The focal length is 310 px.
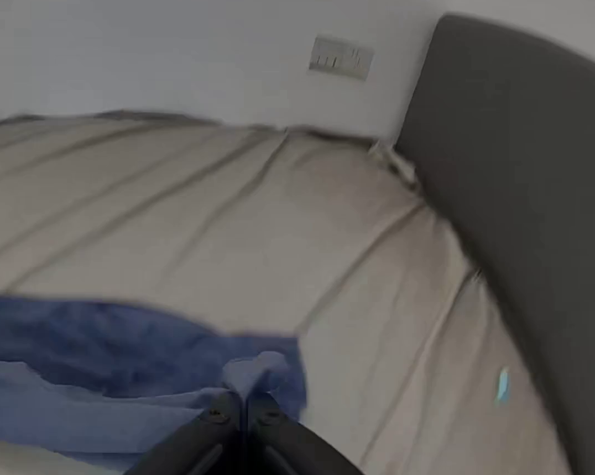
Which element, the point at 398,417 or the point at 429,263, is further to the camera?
the point at 429,263

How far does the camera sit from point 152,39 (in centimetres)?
67.9

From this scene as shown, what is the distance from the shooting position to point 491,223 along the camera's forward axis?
59.4 centimetres

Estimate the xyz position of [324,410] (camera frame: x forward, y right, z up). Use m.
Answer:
(0.317, 0.036, -0.191)

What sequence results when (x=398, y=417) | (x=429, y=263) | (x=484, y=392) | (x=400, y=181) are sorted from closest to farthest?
(x=398, y=417) → (x=484, y=392) → (x=429, y=263) → (x=400, y=181)

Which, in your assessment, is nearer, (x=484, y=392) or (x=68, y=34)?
(x=484, y=392)

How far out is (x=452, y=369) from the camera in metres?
0.40

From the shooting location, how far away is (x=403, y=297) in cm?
48.5

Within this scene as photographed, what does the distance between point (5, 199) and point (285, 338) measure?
1.920 ft

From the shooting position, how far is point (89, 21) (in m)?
0.59

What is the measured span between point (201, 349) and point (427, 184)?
732mm

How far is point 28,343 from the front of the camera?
25.3cm

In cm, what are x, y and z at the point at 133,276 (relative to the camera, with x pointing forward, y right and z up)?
(38.7, -22.3, -5.1)

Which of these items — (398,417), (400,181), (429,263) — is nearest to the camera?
(398,417)

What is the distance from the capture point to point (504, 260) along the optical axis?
55.1cm

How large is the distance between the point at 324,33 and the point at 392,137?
0.40 meters

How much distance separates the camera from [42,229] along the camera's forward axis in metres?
0.40

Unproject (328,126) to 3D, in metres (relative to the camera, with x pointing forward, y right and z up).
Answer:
(0.946, 0.102, 0.343)

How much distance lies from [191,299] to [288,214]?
10.23 inches

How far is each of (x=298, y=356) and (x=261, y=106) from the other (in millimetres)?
745

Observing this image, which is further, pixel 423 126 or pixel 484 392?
pixel 423 126

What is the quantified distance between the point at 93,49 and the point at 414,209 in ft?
3.09

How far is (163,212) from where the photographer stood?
0.50 metres
